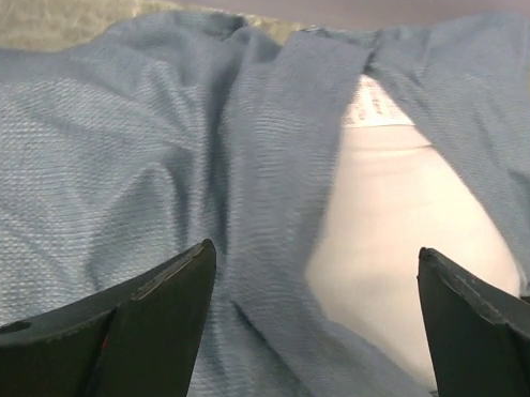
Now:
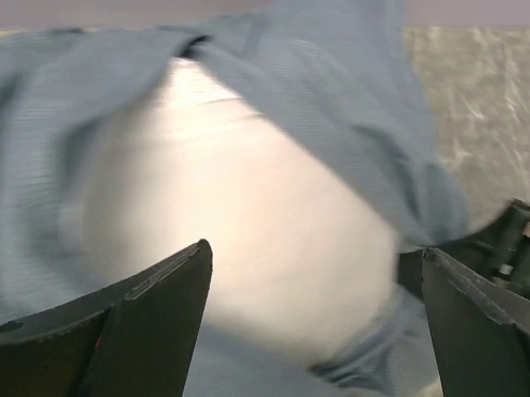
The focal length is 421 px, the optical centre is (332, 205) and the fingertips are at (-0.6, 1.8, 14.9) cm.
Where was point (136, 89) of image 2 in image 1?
[338, 104]
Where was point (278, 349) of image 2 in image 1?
[413, 373]
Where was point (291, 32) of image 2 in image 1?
[460, 64]
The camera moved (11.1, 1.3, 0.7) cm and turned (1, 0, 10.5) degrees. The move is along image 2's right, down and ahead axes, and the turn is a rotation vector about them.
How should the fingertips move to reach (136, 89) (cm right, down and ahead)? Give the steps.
Same point in image 1: (338, 104)
Lens distortion: small
Without the rotation = (338, 104) rotated by (-1, 0, -10.5) degrees = (320, 112)
Shift in x = 320 − 136 = 184 px
Pixels from centre = 320 − 332 = -12 px
Depth = (focal length × move right − pixels from centre × move ahead) / shift = (421 × 11.1 − (-12) × 0.7) / 184 = (4673.1 − (-8.4)) / 184 = 4681.5 / 184 = 25.4 cm
Right of the camera ≈ -12.0 cm
Down from the camera ≈ -7.1 cm
From the fingertips = (right, down, depth) − fingertips = (-12.0, -7.1, 25.4) − (-0.6, 1.8, 14.9) = (-11.4, -8.9, 10.5) cm
Between the fingers? no
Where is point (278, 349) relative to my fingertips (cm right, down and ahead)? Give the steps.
Same point in image 1: (413, 373)
Lens distortion: small
Without the rotation = (413, 373) rotated by (-1, 0, -10.5) degrees = (444, 364)
Shift in x = 444 − 278 = 166 px
Pixels from centre = 444 − 332 = 112 px
Depth = (focal length × move right − pixels from centre × move ahead) / shift = (421 × 11.1 − 112 × 0.7) / 166 = (4673.1 − 78.4) / 166 = 4594.7 / 166 = 27.7 cm
Right of the camera = (x − centre x) × depth / focal length = (278 − 332) × 27.7 / 421 = -3.6 cm
Down from the camera = (y − centre y) × depth / focal length = (349 − 205) × 27.7 / 421 = 9.5 cm
From the fingertips = (right, down, depth) − fingertips = (-3.6, 9.5, 27.7) − (-0.6, 1.8, 14.9) = (-3.0, 7.7, 12.8) cm
Between the fingers? no
